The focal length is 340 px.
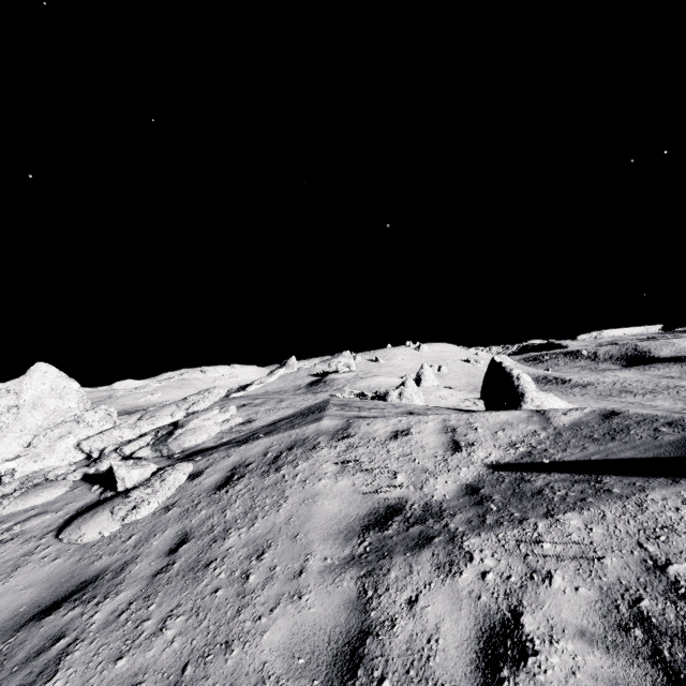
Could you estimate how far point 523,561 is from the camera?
3.18 meters

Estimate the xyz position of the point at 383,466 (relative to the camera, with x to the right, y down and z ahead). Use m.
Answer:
(0.65, 2.01, 5.56)

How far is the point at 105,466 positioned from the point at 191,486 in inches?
151

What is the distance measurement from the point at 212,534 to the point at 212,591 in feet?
3.43

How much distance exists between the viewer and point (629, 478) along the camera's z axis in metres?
4.02

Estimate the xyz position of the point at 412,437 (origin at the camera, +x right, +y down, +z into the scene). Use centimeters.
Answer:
(131, 180, 650)

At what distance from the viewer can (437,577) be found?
127 inches

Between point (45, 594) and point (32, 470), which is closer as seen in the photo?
point (45, 594)

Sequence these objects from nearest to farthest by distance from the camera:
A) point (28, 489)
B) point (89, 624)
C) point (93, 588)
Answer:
point (89, 624) → point (93, 588) → point (28, 489)

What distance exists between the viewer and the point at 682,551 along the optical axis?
9.61 ft

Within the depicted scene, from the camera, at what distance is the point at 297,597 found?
11.1 ft

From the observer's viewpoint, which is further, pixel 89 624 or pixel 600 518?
pixel 89 624

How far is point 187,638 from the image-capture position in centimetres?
328

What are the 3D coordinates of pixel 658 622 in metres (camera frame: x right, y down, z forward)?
(2.28, 2.02, 2.48)

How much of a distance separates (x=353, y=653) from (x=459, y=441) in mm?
4141

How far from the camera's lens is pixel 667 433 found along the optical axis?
5086mm

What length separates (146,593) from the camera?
401 centimetres

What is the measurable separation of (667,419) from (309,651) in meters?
6.44

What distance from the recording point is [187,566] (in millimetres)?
4258

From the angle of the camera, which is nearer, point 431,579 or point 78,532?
point 431,579

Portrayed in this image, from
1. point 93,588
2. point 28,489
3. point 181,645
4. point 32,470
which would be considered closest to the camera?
point 181,645

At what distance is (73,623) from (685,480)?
6.94 meters

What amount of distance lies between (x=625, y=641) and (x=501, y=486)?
7.48 ft
